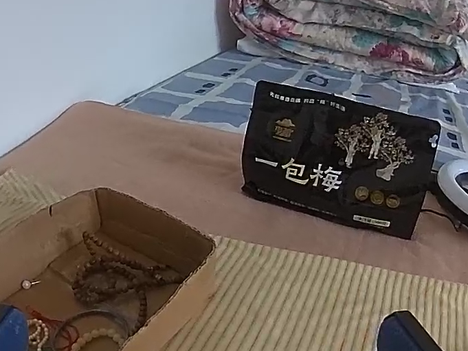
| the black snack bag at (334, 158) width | 14.8 cm. |
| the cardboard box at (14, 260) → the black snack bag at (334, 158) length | 38.1 cm. |
